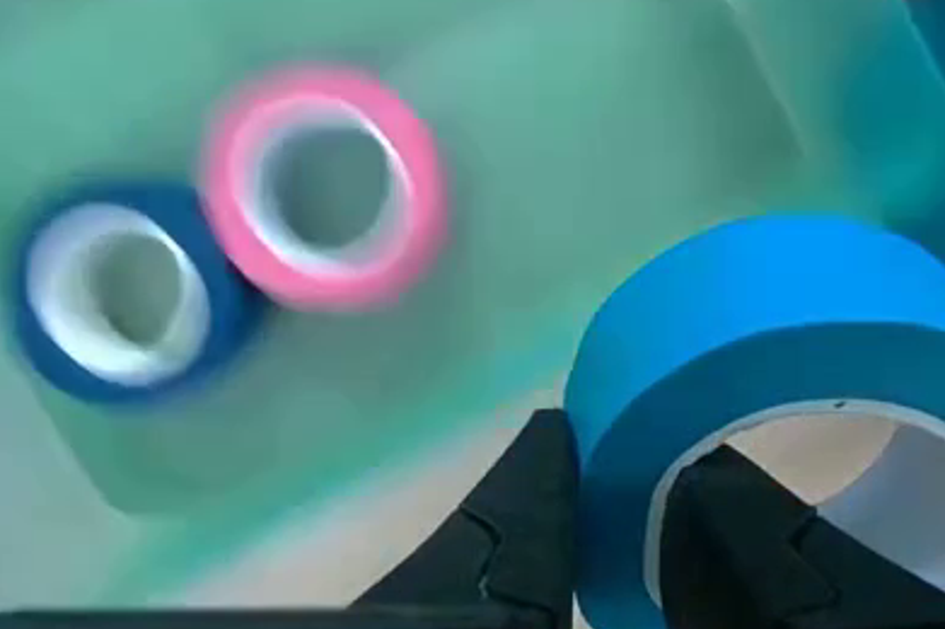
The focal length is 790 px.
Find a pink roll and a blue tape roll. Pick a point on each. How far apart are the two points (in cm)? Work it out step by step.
Pink roll: pixel (305, 100), depth ≈ 20.0 cm
Blue tape roll: pixel (102, 368), depth ≈ 20.9 cm
Offset in the image plane ≈ 9.0 cm
Depth offset = 20.9 − 20.0 = 0.9 cm
Distance = √(offset in the image plane² + depth offset²) = √(9.0² + 0.9²) = 9.0 cm
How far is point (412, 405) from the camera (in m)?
0.236
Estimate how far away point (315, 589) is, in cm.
24.5
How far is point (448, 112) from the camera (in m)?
0.223
